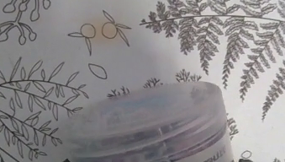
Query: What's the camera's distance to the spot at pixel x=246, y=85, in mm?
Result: around 183 mm
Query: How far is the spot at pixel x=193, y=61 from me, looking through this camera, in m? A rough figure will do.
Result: around 0.17 m
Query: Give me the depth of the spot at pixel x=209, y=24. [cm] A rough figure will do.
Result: around 17 cm
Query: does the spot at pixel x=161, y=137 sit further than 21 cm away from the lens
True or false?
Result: false
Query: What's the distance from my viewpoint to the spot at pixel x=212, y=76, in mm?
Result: around 175 mm
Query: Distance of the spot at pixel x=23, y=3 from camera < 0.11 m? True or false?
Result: false
